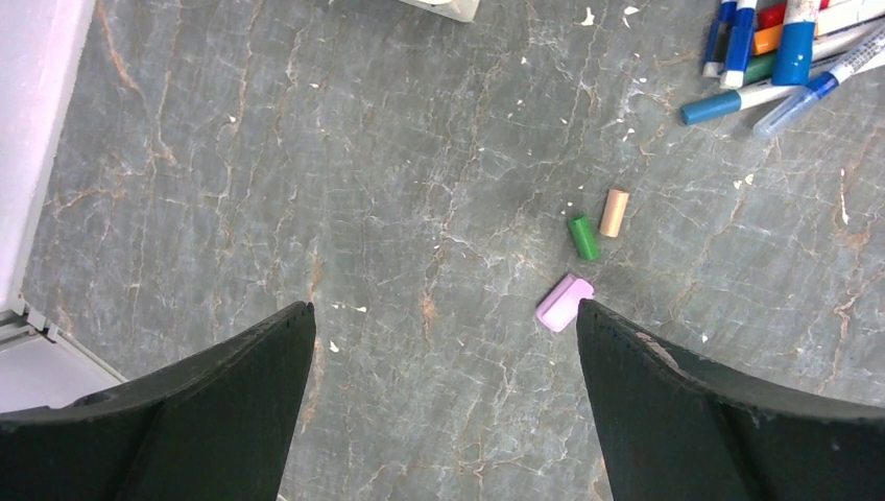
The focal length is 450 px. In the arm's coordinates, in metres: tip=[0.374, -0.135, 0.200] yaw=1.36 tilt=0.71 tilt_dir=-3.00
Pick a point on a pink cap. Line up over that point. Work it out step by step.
Pink cap: pixel (565, 303)
Going straight down, the gripper lands at: (518, 223)
Error right in the picture ≈ 0.036 m
Error up in the picture ≈ -0.052 m
Picture right, in the arm's axes = (cos(yaw), sin(yaw)) = (cos(1.36), sin(1.36)) = (0.209, 0.978)
Picture up, in the arm's axes = (-sin(yaw), cos(yaw)) = (-0.978, 0.209)
Move = error right × picture right + error up × picture up = 0.036 × (0.209, 0.978) + (-0.052) × (-0.978, 0.209) = (0.058, 0.024) m
New position = tip + move = (0.374, -0.135) + (0.058, 0.024) = (0.432, -0.111) m
Distance to move = √(0.058² + 0.024²) = 0.063 m
Lined up before the move (within 0.02 m)? 0.063 ≥ 0.02, so no
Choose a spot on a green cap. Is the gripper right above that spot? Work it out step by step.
Green cap: pixel (583, 237)
Going straight down, the gripper lands at: (518, 223)
Error right in the picture ≈ 0.045 m
Error up in the picture ≈ -0.007 m
Picture right, in the arm's axes = (cos(yaw), sin(yaw)) = (cos(1.36), sin(1.36)) = (0.209, 0.978)
Picture up, in the arm's axes = (-sin(yaw), cos(yaw)) = (-0.978, 0.209)
Move = error right × picture right + error up × picture up = 0.045 × (0.209, 0.978) + (-0.007) × (-0.978, 0.209) = (0.016, 0.043) m
New position = tip + move = (0.374, -0.135) + (0.016, 0.043) = (0.390, -0.092) m
Distance to move = √(0.016² + 0.043²) = 0.046 m
Lined up (within 0.02 m)? 0.046 ≥ 0.02, so no
